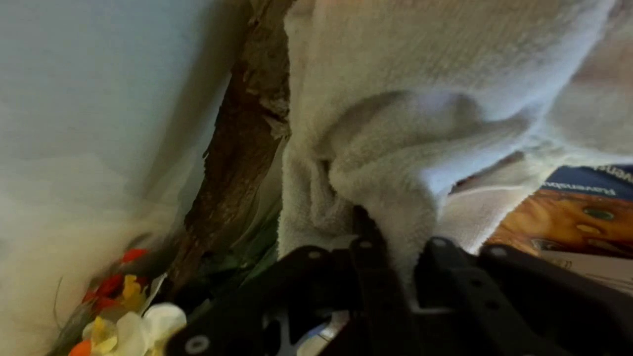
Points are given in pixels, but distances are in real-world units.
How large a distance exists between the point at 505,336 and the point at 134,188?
0.31 m

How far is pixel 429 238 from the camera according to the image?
128mm

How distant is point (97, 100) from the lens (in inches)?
9.68

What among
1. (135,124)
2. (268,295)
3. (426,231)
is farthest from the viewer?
(135,124)

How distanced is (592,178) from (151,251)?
0.39m

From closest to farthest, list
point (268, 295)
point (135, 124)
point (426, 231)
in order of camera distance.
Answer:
1. point (268, 295)
2. point (426, 231)
3. point (135, 124)

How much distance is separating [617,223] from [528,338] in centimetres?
26.3

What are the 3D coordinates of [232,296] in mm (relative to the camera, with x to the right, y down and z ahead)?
(-24, 32, 100)

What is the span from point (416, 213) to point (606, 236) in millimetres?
264

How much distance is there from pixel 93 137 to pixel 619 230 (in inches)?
15.56

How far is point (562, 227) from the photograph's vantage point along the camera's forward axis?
316 mm

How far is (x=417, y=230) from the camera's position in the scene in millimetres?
126

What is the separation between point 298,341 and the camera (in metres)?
0.11

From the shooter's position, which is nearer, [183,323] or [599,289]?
[599,289]

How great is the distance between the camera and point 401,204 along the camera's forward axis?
0.413ft

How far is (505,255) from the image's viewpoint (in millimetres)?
117

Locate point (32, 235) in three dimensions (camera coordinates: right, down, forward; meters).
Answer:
(-0.209, 0.041, 0.265)

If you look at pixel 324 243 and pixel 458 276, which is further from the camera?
pixel 324 243

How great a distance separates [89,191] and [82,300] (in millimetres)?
131

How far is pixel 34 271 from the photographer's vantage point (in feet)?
0.93

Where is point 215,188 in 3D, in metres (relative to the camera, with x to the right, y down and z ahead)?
(-0.098, 0.008, 0.343)

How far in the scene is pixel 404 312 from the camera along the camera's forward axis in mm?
86

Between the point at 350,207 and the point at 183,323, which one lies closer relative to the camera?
the point at 350,207
